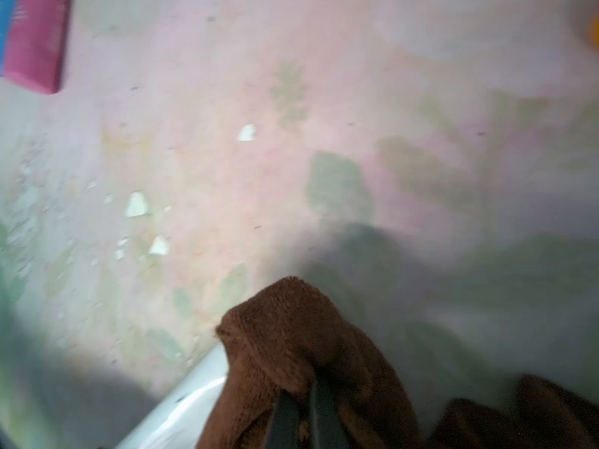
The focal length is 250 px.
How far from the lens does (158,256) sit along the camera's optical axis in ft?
0.576

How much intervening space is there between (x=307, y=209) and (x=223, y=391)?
0.279 ft

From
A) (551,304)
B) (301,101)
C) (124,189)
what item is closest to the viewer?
(551,304)

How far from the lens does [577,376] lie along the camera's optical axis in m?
0.094

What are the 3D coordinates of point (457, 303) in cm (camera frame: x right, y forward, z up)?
(6.8, 10.9, -3.2)

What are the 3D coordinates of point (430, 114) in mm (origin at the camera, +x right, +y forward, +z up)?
(59, 115, 46)

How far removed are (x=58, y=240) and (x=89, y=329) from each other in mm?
82

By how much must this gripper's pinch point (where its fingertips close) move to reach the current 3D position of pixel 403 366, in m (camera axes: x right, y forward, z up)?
(0.049, 0.022, -0.008)

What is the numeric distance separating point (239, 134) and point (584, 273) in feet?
0.550

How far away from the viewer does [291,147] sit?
140 mm

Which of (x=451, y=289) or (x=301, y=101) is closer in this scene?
(x=451, y=289)

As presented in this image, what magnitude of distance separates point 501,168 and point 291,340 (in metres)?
0.105

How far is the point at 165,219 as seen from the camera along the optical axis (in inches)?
6.86

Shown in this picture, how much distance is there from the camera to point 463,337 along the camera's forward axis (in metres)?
0.108

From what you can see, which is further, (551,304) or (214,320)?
(214,320)

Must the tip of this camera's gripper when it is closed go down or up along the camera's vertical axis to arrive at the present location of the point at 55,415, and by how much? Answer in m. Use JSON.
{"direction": "down", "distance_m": 0.108}

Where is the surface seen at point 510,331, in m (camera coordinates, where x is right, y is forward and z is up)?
(0.085, 0.102, -0.040)

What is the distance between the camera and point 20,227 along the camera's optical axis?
0.813 feet

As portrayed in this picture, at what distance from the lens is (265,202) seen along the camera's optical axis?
0.475 feet

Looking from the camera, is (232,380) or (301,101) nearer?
(232,380)

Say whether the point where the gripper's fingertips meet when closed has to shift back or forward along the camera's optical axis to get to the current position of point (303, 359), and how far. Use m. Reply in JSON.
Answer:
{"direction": "back", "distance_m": 0.019}

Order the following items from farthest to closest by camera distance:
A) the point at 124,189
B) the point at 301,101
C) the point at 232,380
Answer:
1. the point at 124,189
2. the point at 301,101
3. the point at 232,380

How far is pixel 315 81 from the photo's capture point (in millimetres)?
136

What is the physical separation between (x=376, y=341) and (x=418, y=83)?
0.114 m

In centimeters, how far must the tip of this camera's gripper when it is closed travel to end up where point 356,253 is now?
5.8

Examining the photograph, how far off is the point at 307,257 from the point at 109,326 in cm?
17.5

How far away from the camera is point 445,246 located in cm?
11.1
